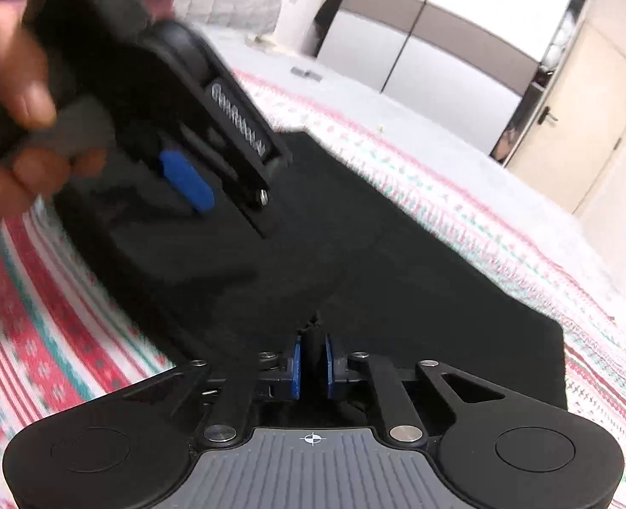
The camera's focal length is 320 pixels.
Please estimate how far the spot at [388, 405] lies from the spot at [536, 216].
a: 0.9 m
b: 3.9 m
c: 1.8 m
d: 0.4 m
a: 0.9 m
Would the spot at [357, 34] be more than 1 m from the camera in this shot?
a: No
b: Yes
b: Yes
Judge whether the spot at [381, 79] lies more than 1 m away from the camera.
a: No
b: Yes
b: Yes
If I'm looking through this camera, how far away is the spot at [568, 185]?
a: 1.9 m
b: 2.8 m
a: 1.9 m
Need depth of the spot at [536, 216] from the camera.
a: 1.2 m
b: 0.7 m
b: 0.7 m
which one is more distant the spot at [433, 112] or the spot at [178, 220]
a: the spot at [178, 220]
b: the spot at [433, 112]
b: the spot at [433, 112]
